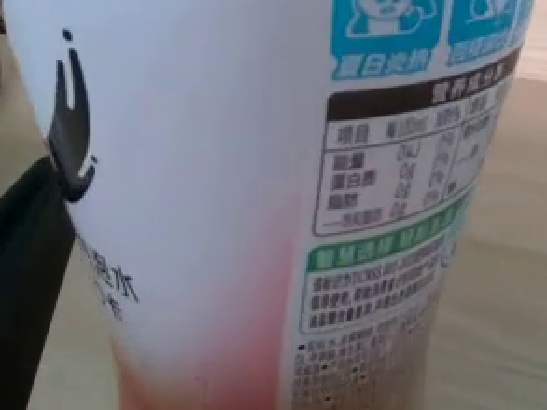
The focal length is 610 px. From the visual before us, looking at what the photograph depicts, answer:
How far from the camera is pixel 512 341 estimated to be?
262 millimetres

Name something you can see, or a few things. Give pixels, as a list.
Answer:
- bottle (251, 73)

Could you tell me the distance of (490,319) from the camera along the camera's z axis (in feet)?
0.895

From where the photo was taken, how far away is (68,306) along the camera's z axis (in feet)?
0.919

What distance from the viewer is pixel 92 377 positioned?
9.79 inches

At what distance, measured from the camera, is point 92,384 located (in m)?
0.246
